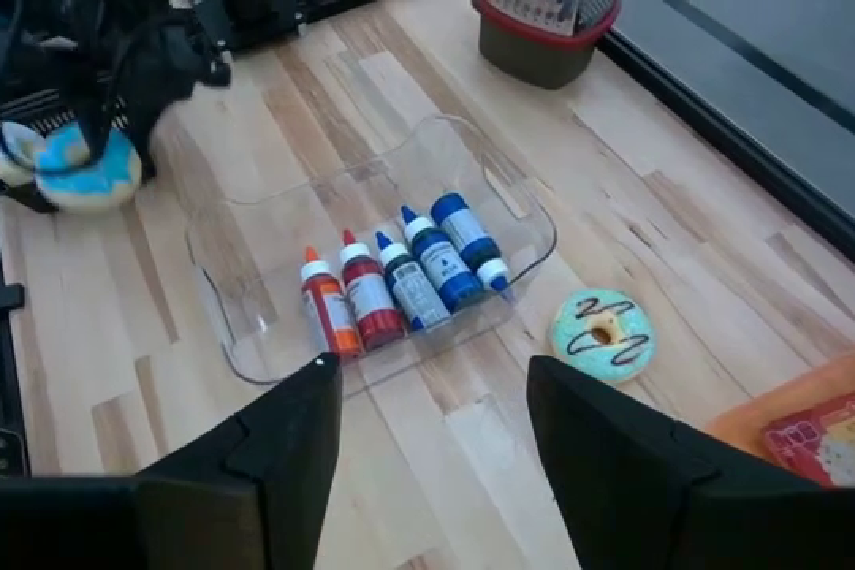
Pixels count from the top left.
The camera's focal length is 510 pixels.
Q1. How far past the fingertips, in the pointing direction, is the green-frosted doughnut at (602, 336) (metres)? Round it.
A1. about 0.29 metres

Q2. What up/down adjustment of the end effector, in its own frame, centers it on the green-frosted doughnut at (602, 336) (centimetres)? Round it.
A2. 13 centimetres down

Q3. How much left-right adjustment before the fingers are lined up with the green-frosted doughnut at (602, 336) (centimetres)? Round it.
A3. 17 centimetres to the right

